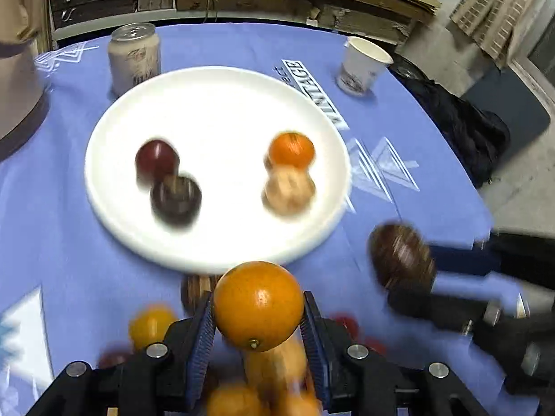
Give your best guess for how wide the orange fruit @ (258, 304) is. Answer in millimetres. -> 35
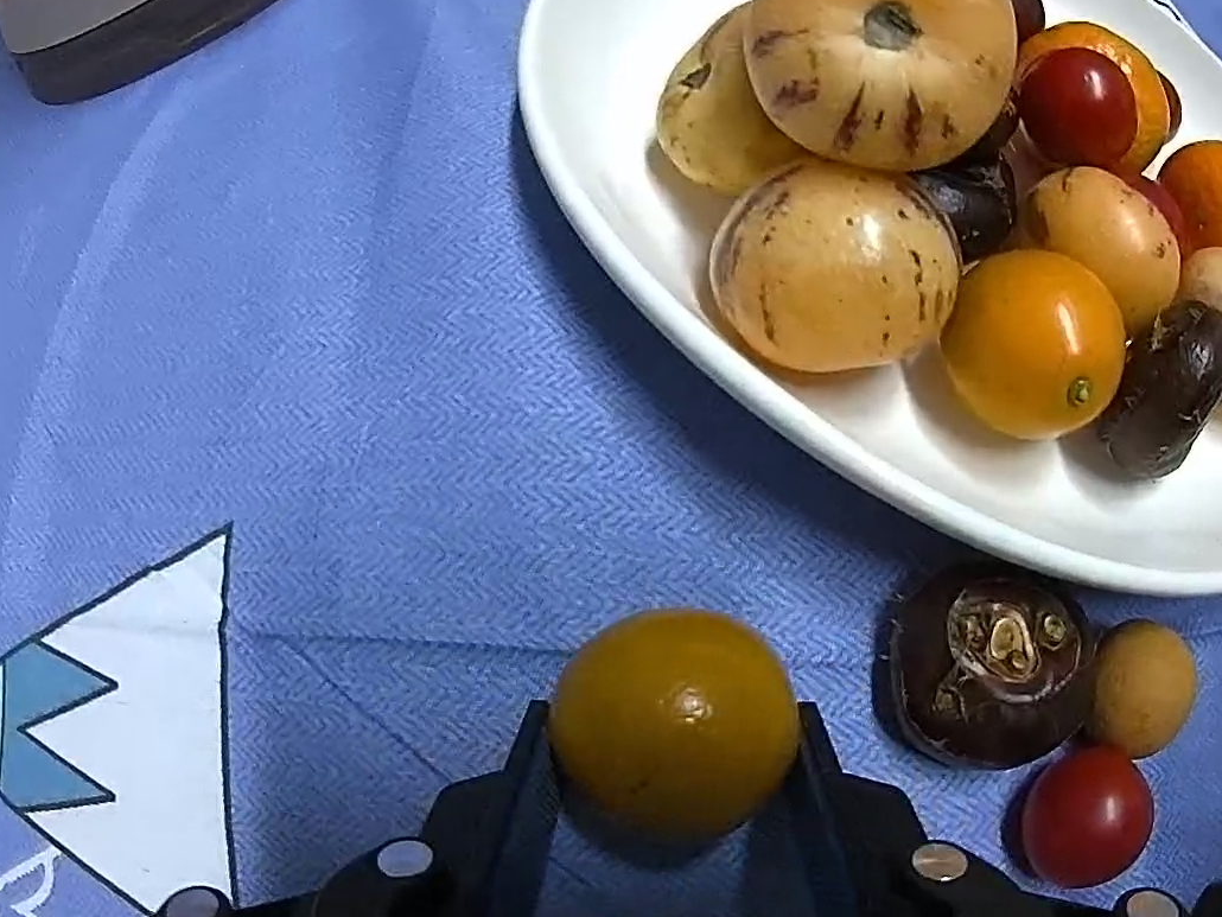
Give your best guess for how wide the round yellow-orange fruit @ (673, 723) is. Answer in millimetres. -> 37
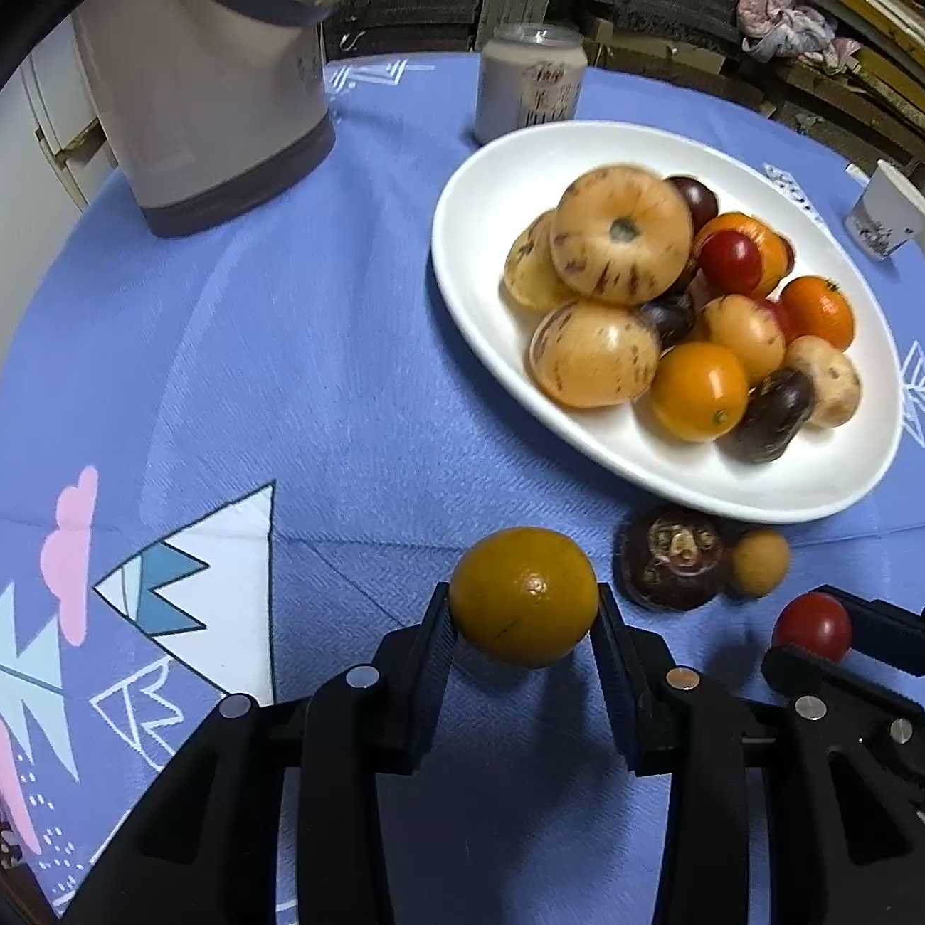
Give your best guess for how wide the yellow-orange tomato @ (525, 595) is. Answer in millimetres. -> 35
